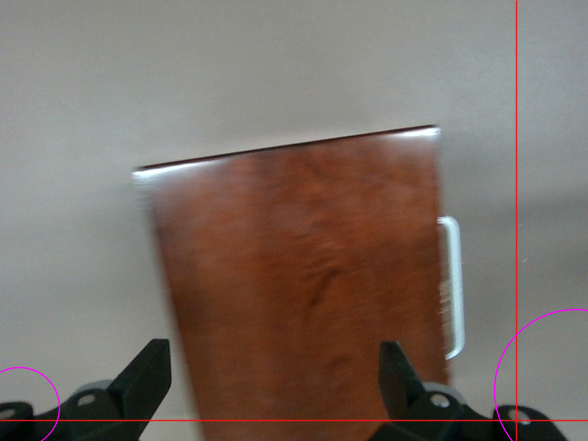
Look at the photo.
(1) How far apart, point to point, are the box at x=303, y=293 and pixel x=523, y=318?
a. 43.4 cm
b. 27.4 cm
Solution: a.
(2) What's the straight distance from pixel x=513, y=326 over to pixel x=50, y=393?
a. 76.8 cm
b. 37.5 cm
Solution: a.
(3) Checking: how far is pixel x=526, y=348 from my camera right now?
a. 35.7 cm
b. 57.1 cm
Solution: b.
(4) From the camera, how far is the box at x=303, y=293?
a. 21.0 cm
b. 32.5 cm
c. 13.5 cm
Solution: b.
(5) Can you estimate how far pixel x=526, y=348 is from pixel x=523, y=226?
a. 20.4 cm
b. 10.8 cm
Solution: a.
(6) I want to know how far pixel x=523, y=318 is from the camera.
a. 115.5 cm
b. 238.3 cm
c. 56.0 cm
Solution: c.
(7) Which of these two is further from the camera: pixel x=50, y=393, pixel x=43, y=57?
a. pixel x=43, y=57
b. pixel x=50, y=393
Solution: b.
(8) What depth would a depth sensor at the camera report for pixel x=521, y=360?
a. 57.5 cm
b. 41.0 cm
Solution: a.
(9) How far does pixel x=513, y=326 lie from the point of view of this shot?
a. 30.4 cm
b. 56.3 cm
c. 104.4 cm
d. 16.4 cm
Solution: b.
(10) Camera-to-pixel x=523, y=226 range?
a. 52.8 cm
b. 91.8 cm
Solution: a.
